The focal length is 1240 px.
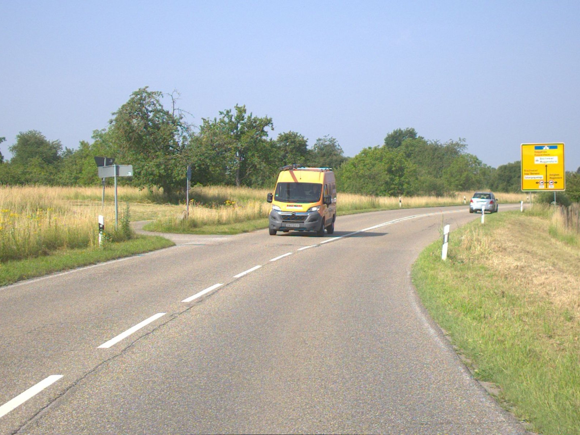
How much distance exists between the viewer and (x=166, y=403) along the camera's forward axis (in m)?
9.28

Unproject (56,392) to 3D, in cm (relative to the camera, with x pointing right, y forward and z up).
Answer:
(-182, 968, -135)

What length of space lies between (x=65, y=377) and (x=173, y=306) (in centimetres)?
721

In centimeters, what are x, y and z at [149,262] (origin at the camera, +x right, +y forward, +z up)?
(-325, 2859, -102)

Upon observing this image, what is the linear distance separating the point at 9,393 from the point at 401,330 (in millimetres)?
6393

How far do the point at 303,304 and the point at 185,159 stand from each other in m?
59.6

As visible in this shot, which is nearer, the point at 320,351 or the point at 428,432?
the point at 428,432

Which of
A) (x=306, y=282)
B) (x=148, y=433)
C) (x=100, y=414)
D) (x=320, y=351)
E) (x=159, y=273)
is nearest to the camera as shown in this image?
(x=148, y=433)

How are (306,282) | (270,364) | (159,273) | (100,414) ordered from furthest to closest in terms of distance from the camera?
(159,273), (306,282), (270,364), (100,414)

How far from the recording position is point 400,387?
10341 millimetres

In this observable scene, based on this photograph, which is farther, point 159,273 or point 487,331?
point 159,273

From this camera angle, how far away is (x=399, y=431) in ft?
27.0

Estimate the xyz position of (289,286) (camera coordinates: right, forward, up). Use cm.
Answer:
(-1, 2209, -123)

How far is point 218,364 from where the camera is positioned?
11453 millimetres

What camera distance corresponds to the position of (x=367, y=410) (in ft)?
29.6

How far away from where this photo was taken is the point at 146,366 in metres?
11.3

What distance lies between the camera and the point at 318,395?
9858mm

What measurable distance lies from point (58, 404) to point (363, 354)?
408 centimetres

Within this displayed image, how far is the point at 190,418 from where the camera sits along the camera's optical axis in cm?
874

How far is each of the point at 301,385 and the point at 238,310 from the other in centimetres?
705

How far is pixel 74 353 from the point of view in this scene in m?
12.3

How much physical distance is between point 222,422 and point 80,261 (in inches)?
709

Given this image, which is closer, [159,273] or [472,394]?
[472,394]
